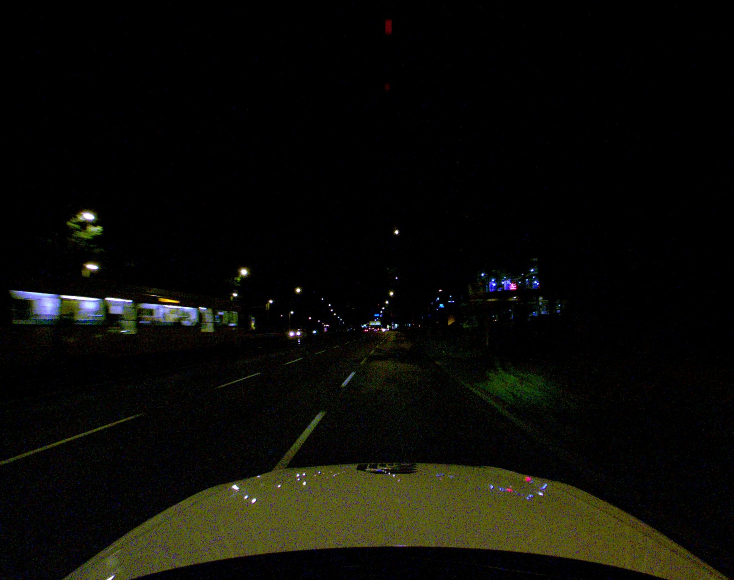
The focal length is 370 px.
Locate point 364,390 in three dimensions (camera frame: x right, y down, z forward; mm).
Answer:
(-25, 2392, 8685)

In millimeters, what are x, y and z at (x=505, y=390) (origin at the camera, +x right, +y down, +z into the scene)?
(2723, 1936, 6938)

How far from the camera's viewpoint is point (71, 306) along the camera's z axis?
1428 cm

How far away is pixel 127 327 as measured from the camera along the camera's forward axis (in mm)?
16971

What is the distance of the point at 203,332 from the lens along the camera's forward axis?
23.3 metres

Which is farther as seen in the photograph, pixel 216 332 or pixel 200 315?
pixel 216 332

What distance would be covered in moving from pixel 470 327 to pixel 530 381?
158ft

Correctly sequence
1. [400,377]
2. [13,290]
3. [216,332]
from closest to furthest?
[400,377], [13,290], [216,332]

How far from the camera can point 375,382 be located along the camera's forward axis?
391 inches

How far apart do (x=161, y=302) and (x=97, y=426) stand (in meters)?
15.1

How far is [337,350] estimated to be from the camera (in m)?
24.4

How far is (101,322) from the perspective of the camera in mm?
15856

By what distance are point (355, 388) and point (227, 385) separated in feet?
12.1

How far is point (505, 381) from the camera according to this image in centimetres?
734

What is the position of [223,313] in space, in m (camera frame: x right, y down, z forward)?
(-10.98, 1.85, 29.06)

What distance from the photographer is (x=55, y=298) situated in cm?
1613

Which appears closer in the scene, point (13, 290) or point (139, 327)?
point (13, 290)

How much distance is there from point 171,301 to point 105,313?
190 inches

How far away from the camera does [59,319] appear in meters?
13.2

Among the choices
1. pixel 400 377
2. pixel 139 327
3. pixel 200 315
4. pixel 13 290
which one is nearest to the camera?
pixel 400 377

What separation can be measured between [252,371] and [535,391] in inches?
404

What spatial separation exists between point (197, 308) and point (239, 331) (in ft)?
18.8

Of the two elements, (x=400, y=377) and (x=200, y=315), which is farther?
(x=200, y=315)
